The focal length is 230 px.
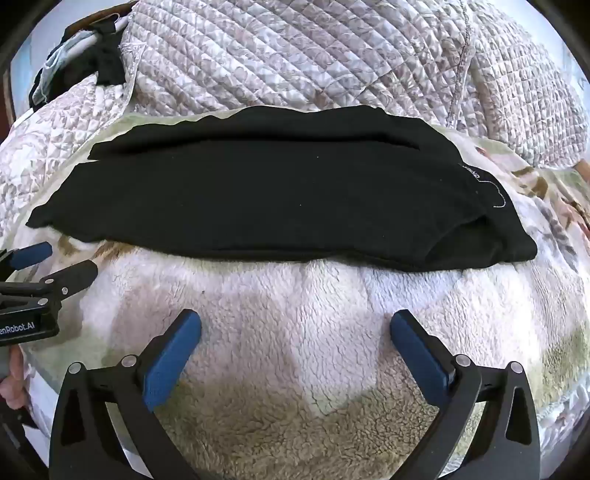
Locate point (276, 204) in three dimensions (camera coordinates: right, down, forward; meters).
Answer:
(-0.012, -0.030, 0.152)

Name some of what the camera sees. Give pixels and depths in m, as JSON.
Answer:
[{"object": "pants", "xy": [277, 199], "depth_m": 0.156}, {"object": "fleecy blanket", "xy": [295, 369], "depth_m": 0.088}]

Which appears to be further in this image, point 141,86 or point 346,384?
point 141,86

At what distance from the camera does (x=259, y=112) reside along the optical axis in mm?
265

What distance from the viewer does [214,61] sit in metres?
0.328

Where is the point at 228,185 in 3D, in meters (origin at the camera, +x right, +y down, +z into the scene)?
(-0.051, -0.049, 0.169)

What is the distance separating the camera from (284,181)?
0.566 ft

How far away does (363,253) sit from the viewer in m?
0.120

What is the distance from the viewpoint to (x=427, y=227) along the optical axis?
136 millimetres

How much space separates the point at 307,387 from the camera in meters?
0.083

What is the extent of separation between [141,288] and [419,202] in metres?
0.201

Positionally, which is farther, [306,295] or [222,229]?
[222,229]

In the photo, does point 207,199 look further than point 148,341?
Yes

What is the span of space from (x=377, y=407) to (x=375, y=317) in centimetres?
4.5

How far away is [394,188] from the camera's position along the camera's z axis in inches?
6.44

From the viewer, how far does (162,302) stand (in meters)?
0.108

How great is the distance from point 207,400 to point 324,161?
0.200 metres
